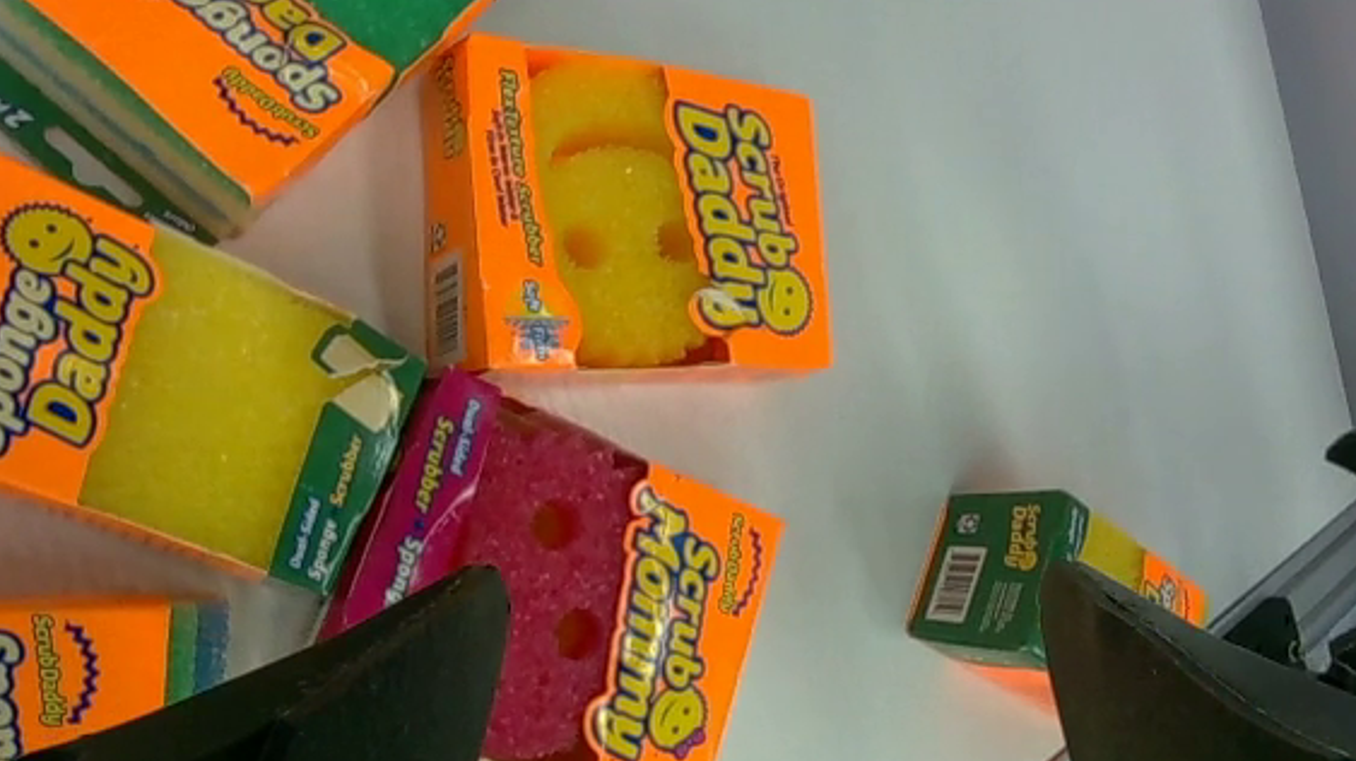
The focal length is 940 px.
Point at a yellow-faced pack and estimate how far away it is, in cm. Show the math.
Location: (162, 381)
Endpoints: (91, 513), (210, 249)
Size in the image = sqrt((210 - 91)**2 + (513 - 249)**2) = 290 px
Real size ~ 7.0 cm
Distance from the camera = focal length * real size / size in the image = 940 * 7.0 / 290 = 22.7 cm
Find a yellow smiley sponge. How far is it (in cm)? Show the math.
Location: (620, 215)
Endpoints: (427, 207), (817, 207)
Size in the image = 817 - 427 = 390 px
Real size ~ 13.8 cm
Distance from the camera = focal length * real size / size in the image = 940 * 13.8 / 390 = 33.3 cm
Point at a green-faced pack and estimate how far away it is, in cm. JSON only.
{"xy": [246, 20], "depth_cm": 23.7}
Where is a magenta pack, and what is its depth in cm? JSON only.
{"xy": [572, 622], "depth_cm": 29.2}
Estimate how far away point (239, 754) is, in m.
0.079
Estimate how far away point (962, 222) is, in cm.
45.9
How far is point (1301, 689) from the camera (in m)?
0.092
